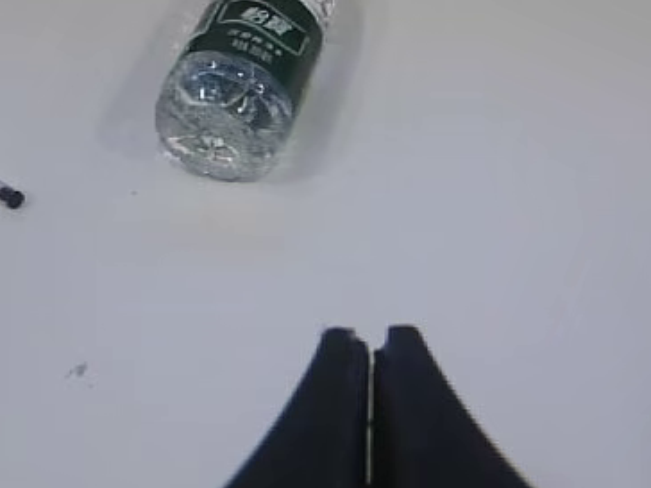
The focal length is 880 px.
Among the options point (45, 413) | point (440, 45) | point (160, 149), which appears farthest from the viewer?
point (440, 45)

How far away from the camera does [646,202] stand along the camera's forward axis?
417 mm

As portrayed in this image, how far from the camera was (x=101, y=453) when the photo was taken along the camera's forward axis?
1.155 ft

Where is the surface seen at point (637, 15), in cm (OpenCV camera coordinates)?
(18.2, -13.3, 49.5)

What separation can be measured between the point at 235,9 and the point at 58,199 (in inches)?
4.81

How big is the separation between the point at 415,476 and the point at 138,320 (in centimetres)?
31.4

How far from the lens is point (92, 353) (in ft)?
1.232

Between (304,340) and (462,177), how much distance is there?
0.382 feet

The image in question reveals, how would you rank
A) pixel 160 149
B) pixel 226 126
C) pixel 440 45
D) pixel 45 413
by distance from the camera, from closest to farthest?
pixel 45 413 < pixel 226 126 < pixel 160 149 < pixel 440 45

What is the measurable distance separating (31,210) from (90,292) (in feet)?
0.185

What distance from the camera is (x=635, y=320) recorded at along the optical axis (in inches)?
14.99

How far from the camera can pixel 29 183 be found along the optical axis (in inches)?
16.81

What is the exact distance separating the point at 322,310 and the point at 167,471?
0.090m

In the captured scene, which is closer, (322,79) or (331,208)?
(331,208)

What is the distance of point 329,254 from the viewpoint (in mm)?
402

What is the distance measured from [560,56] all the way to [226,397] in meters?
0.263

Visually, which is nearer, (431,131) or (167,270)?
(167,270)

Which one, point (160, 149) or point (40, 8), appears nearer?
point (160, 149)

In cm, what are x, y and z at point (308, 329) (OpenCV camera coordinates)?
(-0.7, 3.6, 38.0)

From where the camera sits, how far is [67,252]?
1.326 ft

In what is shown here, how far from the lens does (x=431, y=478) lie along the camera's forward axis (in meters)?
0.082

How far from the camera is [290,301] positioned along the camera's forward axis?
1.274ft

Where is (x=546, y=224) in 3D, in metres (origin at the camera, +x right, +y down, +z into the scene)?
(0.104, -0.009, 0.410)
